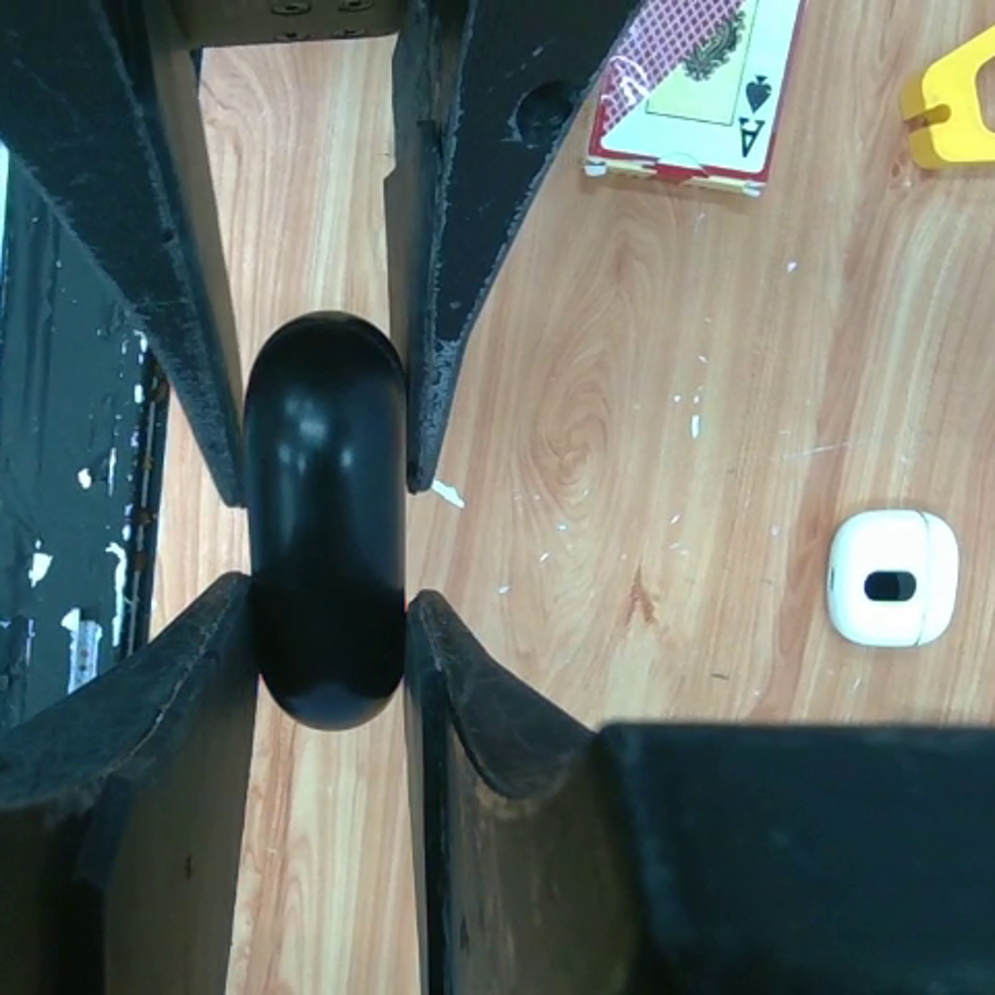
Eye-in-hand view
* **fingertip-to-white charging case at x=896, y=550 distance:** 28 cm
